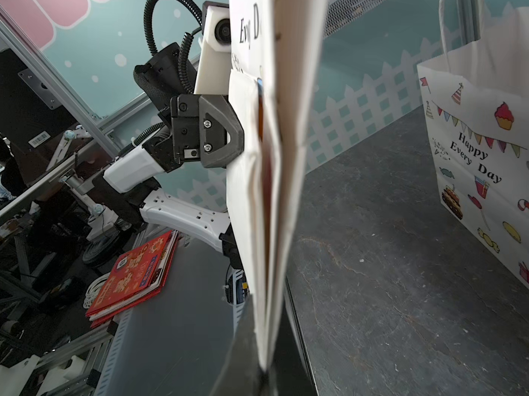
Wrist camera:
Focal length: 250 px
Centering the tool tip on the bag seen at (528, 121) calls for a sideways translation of 9.3 inches to the right.
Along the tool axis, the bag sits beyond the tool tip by 6.3 inches.
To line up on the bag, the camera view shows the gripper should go up.
